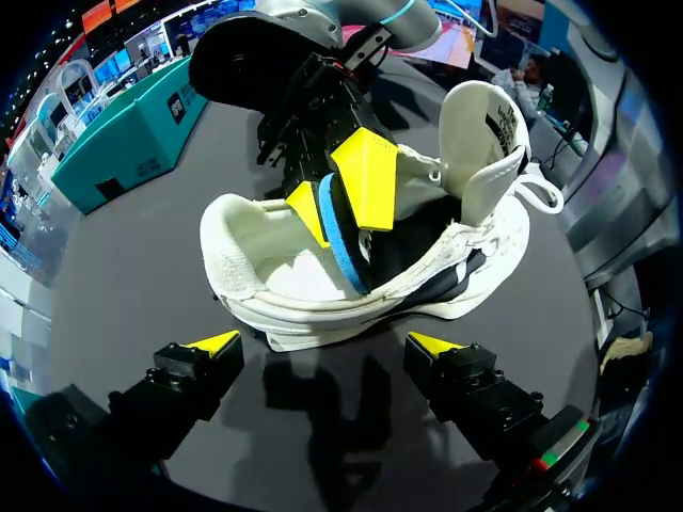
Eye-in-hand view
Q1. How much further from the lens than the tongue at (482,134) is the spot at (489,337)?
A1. It's 8cm deeper.

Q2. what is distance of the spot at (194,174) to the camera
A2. 27cm or so.

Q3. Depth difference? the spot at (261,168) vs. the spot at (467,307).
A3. Approximately 10cm.

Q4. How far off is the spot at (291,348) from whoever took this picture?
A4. 17cm, roughly.

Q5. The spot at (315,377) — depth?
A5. I'd say 16cm.

